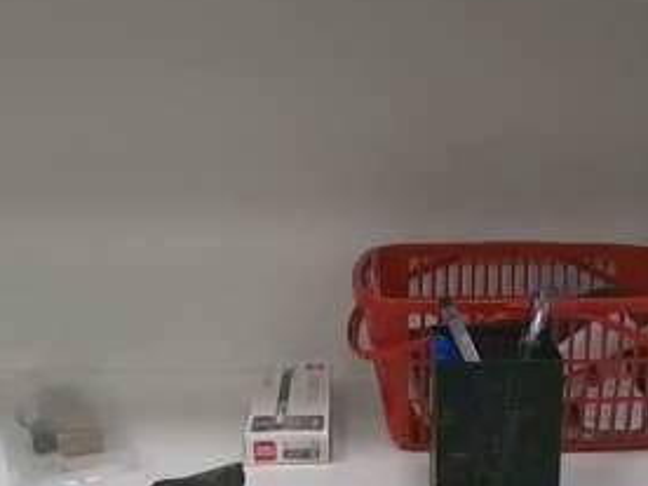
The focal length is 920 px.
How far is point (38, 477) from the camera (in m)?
0.590
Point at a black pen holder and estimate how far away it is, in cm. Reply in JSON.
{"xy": [498, 407], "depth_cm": 51.1}
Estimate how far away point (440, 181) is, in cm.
76.4
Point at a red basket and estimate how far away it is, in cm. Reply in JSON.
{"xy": [628, 301], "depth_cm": 60.0}
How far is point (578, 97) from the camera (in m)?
0.748
